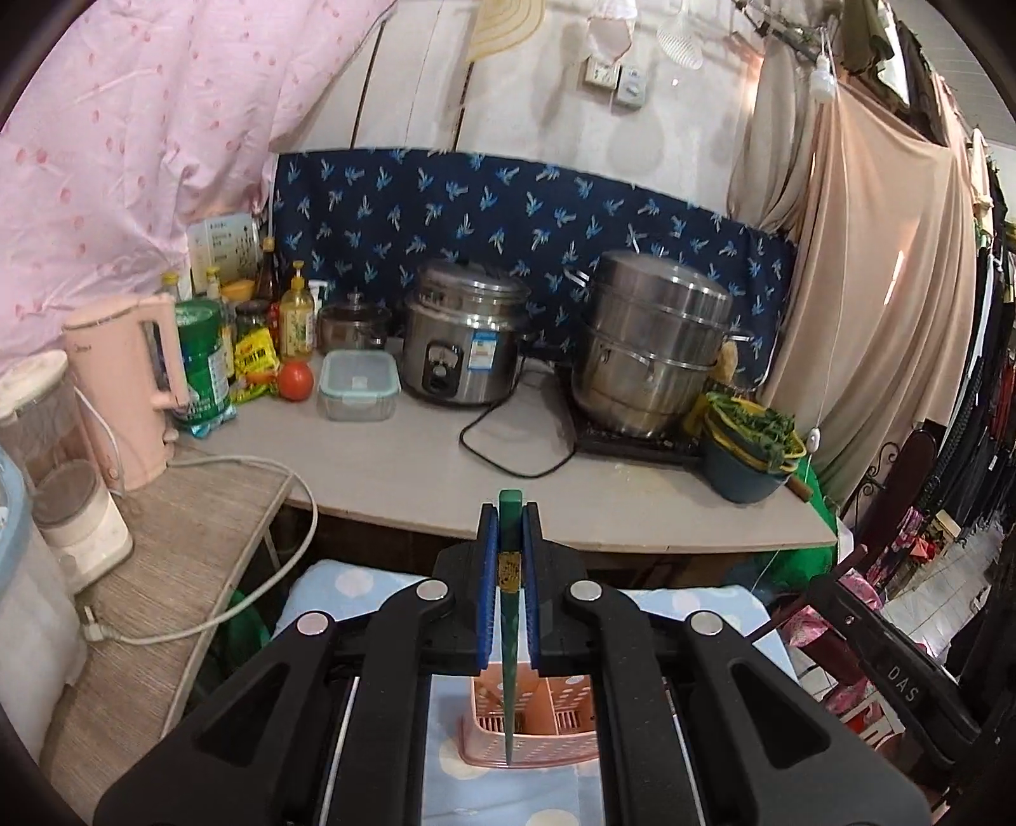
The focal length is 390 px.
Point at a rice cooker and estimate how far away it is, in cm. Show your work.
Position in the image: (460, 337)
Edges: (451, 406), (477, 265)
Size in the image = sqrt((477 - 451)^2 + (406 - 265)^2) = 143 px
Actual size: about 27.4 cm
Depth = focal length * actual size / size in the image = 390 * 27.4 / 143 = 74.7 cm
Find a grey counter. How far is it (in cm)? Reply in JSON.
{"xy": [407, 465], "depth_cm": 59.5}
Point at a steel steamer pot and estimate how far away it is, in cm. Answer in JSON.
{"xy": [653, 344], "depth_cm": 62.4}
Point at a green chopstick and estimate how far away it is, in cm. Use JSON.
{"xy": [508, 610], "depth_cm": 11.8}
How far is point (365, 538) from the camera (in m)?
0.558
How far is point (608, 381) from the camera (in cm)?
68.8
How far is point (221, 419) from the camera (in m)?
0.545
